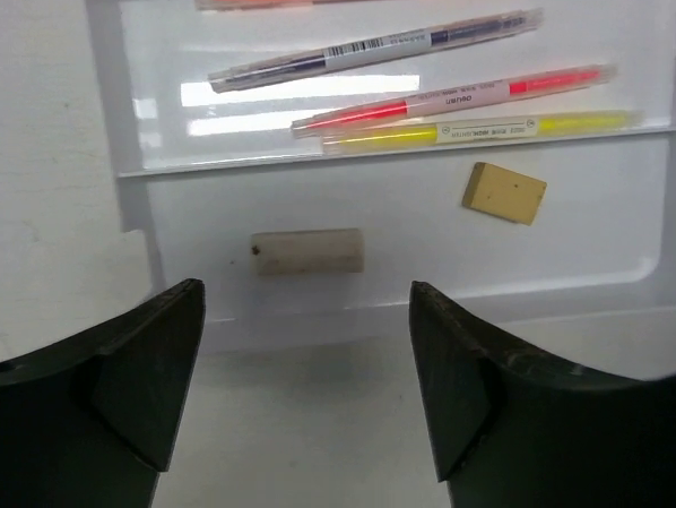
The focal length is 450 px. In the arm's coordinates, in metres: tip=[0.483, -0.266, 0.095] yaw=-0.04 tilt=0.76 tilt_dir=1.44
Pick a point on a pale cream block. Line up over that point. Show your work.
Pale cream block: pixel (306, 251)
Spot straight below the gripper: (299, 255)
Error right in the picture ≈ 0.004 m
Error up in the picture ≈ 0.002 m
Picture right, in the arm's axes = (cos(yaw), sin(yaw)) = (cos(-0.04), sin(-0.04)) = (0.999, -0.040)
Picture up, in the arm's axes = (-sin(yaw), cos(yaw)) = (0.040, 0.999)
Move = error right × picture right + error up × picture up = 0.004 × (0.999, -0.040) + 0.002 × (0.040, 0.999) = (0.004, 0.002) m
New position = tip + move = (0.483, -0.266) + (0.004, 0.002) = (0.487, -0.264) m
Distance to move = √(0.004² + 0.002²) = 0.004 m
Lined up before the move (within 0.02 m)? 0.004 < 0.02, so yes
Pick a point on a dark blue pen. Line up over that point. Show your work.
Dark blue pen: pixel (374, 46)
Spot straight below the gripper: (299, 255)
Error right in the picture ≈ 0.035 m
Error up in the picture ≈ 0.098 m
Picture right, in the arm's axes = (cos(yaw), sin(yaw)) = (cos(-0.04), sin(-0.04)) = (0.999, -0.040)
Picture up, in the arm's axes = (-sin(yaw), cos(yaw)) = (0.040, 0.999)
Move = error right × picture right + error up × picture up = 0.035 × (0.999, -0.040) + 0.098 × (0.040, 0.999) = (0.039, 0.097) m
New position = tip + move = (0.483, -0.266) + (0.039, 0.097) = (0.522, -0.169) m
Distance to move = √(0.039² + 0.097²) = 0.105 m
Lined up before the move (within 0.02 m)? 0.105 ≥ 0.02, so no
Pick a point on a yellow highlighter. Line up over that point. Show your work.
Yellow highlighter: pixel (476, 131)
Spot straight below the gripper: (299, 255)
Error right in the picture ≈ 0.083 m
Error up in the picture ≈ 0.060 m
Picture right, in the arm's axes = (cos(yaw), sin(yaw)) = (cos(-0.04), sin(-0.04)) = (0.999, -0.040)
Picture up, in the arm's axes = (-sin(yaw), cos(yaw)) = (0.040, 0.999)
Move = error right × picture right + error up × picture up = 0.083 × (0.999, -0.040) + 0.060 × (0.040, 0.999) = (0.085, 0.057) m
New position = tip + move = (0.483, -0.266) + (0.085, 0.057) = (0.568, -0.209) m
Distance to move = √(0.085² + 0.057²) = 0.102 m
Lined up before the move (within 0.02 m)? 0.102 ≥ 0.02, so no
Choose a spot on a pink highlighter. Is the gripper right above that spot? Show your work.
Pink highlighter: pixel (453, 98)
Spot straight below the gripper: (299, 255)
Error right in the picture ≈ 0.071 m
Error up in the picture ≈ 0.075 m
Picture right, in the arm's axes = (cos(yaw), sin(yaw)) = (cos(-0.04), sin(-0.04)) = (0.999, -0.040)
Picture up, in the arm's axes = (-sin(yaw), cos(yaw)) = (0.040, 0.999)
Move = error right × picture right + error up × picture up = 0.071 × (0.999, -0.040) + 0.075 × (0.040, 0.999) = (0.074, 0.072) m
New position = tip + move = (0.483, -0.266) + (0.074, 0.072) = (0.557, -0.194) m
Distance to move = √(0.074² + 0.072²) = 0.103 m
Lined up (within 0.02 m)? 0.103 ≥ 0.02, so no
